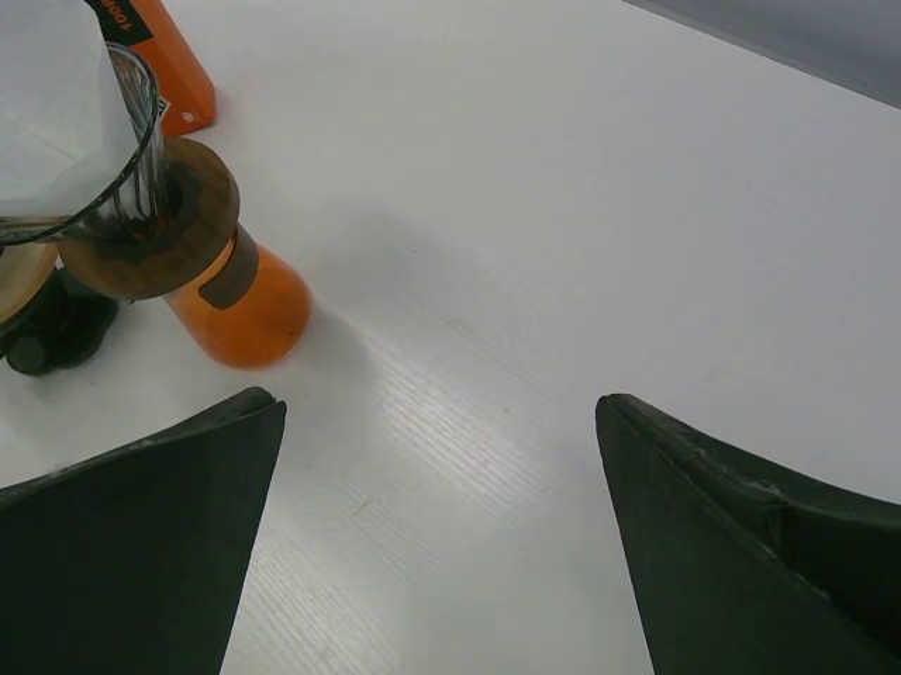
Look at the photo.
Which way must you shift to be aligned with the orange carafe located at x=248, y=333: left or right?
Looks like left.

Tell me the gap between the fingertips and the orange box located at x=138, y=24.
About 440 mm from the orange box located at x=138, y=24.

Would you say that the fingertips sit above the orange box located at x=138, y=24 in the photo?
No.

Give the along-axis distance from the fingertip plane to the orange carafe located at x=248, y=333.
Around 160 mm to go.

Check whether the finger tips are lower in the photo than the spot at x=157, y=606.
No.

